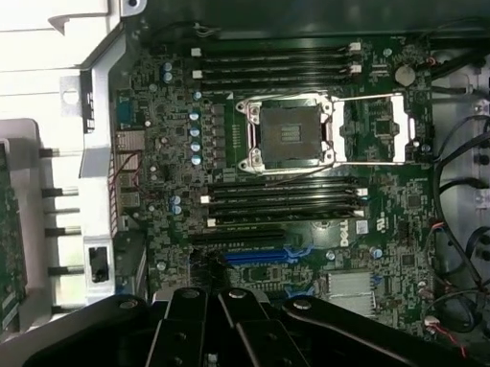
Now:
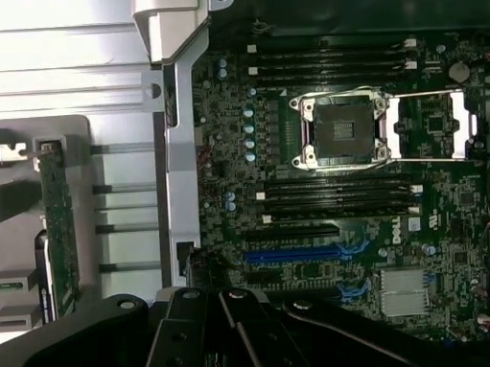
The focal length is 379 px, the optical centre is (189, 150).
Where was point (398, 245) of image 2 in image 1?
[346, 248]
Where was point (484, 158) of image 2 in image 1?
[431, 161]
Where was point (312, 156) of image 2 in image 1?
[258, 159]
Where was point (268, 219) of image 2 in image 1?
[213, 223]
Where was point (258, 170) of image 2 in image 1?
[205, 173]
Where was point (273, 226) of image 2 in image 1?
[220, 229]
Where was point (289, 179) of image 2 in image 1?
[235, 182]
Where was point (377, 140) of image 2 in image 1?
[324, 143]
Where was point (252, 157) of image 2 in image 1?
[198, 160]
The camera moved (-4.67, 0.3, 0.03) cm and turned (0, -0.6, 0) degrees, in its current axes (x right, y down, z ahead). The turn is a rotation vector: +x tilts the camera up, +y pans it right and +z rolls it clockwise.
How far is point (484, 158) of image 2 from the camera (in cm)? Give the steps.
In image 1: (431, 161)
Lens distortion: too large to triangulate
Depth by eye ≈ 36.3 cm
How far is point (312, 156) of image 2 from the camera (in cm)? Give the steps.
In image 1: (258, 159)
Lens distortion: small
Corrected for the turn = (258, 159) rotated by (0, 0.6, 0) degrees = (262, 159)
Parallax in x = 262 - 312 = -50 px
Pixels from centre = 262 - 189 = 73 px
Depth = (focal length * move right - pixels from centre * move ahead) / parallax = (379 * (-4.67) - 73 * 0.03) / (-50) = (-1769.93 - 2.19) / (-50) = -1772.12 / (-50) = 35.4 cm
